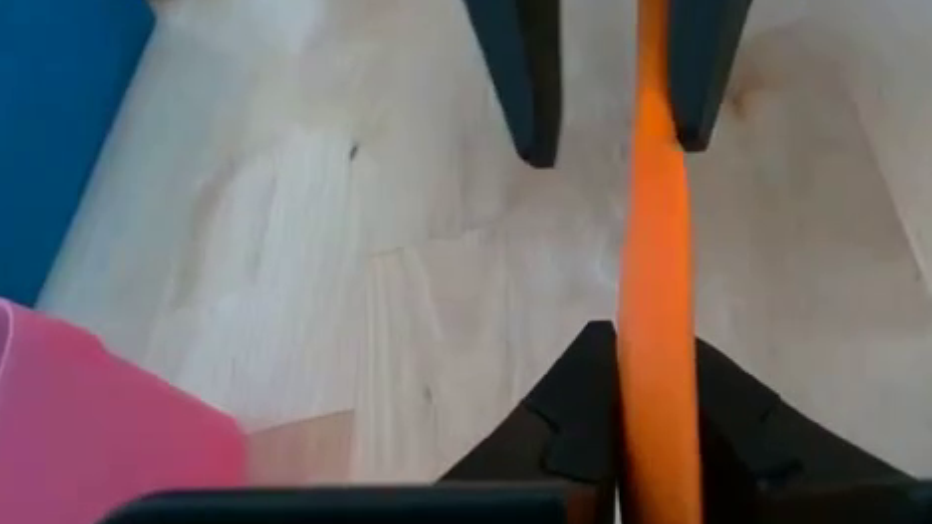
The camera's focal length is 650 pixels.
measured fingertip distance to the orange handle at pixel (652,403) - 3.7 cm
